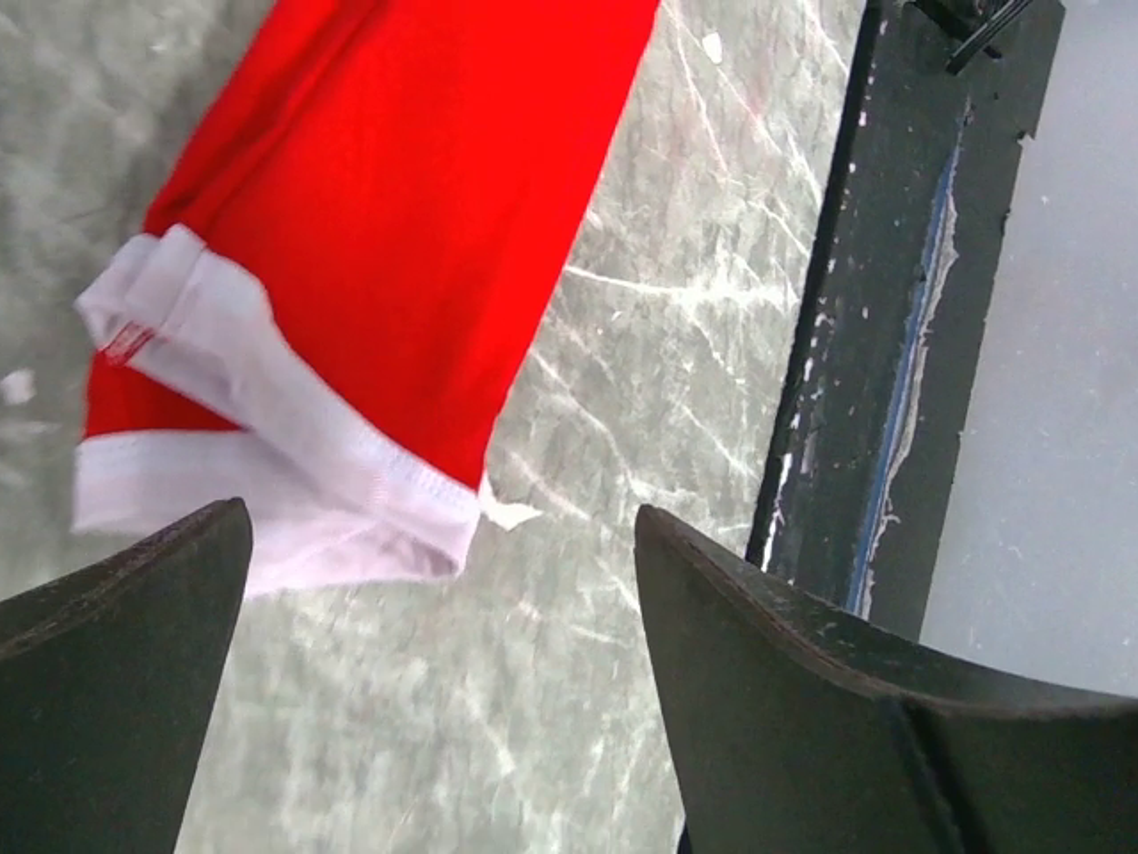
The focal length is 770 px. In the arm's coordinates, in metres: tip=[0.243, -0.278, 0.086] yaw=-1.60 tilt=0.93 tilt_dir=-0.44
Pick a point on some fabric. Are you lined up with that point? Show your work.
Fabric: at (313, 310)
Going straight down, the gripper lands at: (346, 487)
Offset right in the picture ≈ -0.009 m
Offset up in the picture ≈ 0.045 m
Picture right, in the arm's axes = (cos(yaw), sin(yaw)) = (cos(-1.60), sin(-1.60)) = (-0.029, -1.000)
Picture up, in the arm's axes = (-sin(yaw), cos(yaw)) = (1.000, -0.029)
Move = offset right × picture right + offset up × picture up = -0.009 × (-0.029, -1.000) + 0.045 × (1.000, -0.029) = (0.045, 0.008) m
Goal = tip + move = (0.243, -0.278) + (0.045, 0.008) = (0.288, -0.270) m
Distance to move = √(0.045² + 0.008²) = 0.046 m
Lined up (within 0.02 m)? 0.046 ≥ 0.02, so no
